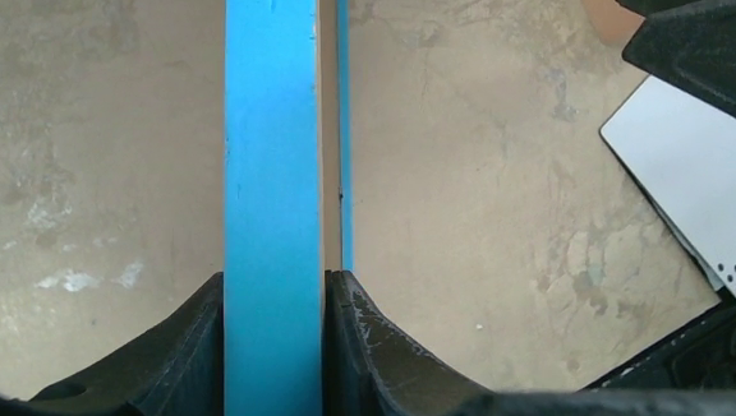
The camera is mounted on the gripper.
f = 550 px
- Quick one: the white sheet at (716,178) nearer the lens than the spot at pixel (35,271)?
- Nope
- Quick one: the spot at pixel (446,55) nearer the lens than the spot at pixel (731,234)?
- Yep
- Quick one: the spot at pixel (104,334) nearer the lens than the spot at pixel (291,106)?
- Nope
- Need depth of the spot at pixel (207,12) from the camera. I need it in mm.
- 422 mm
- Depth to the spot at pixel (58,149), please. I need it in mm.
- 369 mm
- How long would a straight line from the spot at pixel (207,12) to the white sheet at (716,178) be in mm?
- 548 mm
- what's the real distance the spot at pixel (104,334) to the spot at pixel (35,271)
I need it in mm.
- 65 mm
